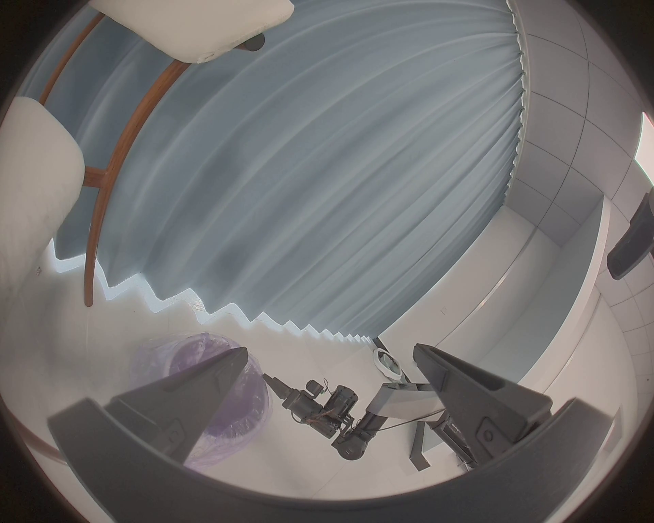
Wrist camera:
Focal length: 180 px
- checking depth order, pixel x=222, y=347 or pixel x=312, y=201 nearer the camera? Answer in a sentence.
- It's pixel x=222, y=347.
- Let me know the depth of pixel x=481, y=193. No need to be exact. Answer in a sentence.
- It's 115 cm away.
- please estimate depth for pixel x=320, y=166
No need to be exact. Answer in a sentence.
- It's about 52 cm away.
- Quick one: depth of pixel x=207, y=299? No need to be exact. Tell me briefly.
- 60 cm or so.
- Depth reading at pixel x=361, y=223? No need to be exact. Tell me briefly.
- 75 cm, roughly.
